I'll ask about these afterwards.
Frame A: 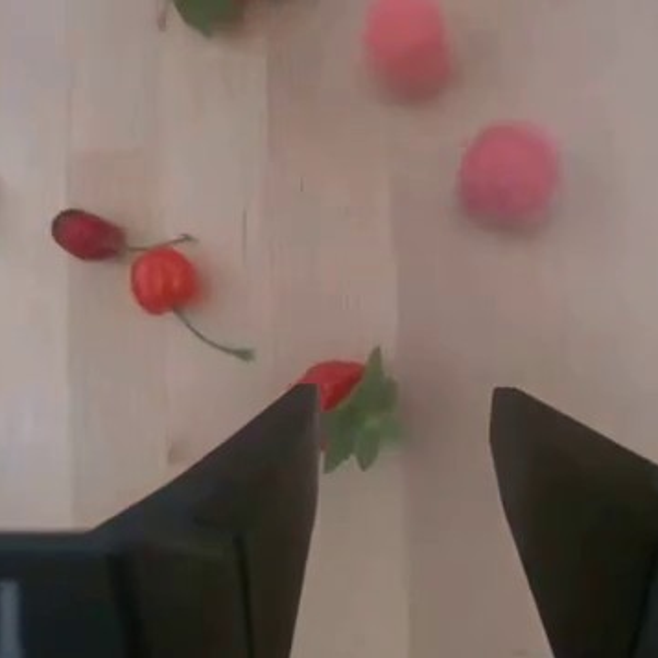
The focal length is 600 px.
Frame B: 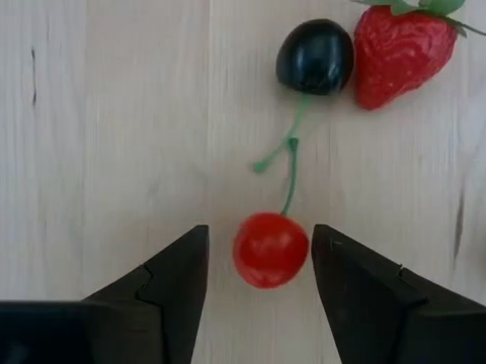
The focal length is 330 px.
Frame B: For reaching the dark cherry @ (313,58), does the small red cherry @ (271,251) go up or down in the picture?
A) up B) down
A)
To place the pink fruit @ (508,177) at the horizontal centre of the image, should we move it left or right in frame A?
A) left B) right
A)
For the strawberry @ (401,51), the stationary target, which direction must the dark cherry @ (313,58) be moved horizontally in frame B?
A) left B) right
B)
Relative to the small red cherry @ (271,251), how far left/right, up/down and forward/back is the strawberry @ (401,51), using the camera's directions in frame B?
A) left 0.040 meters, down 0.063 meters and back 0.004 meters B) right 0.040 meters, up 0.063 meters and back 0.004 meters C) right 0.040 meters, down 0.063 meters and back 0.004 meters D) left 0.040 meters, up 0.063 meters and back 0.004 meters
B)
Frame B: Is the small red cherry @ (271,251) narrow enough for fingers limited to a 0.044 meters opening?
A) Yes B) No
A)
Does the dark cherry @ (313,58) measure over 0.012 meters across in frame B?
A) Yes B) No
A)
